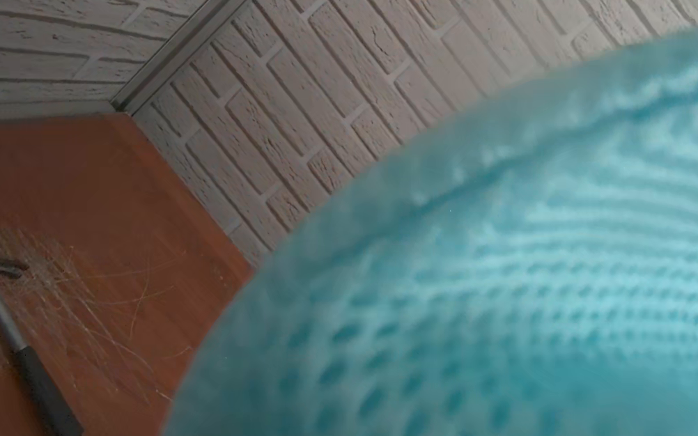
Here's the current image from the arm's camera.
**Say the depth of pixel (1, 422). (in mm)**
429 millimeters.

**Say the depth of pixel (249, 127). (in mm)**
755 millimeters.

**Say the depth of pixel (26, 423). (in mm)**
440 millimeters.

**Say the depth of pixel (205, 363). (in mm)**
71 millimeters.

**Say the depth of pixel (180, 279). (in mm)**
648 millimeters.

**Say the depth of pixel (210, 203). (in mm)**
802 millimeters.

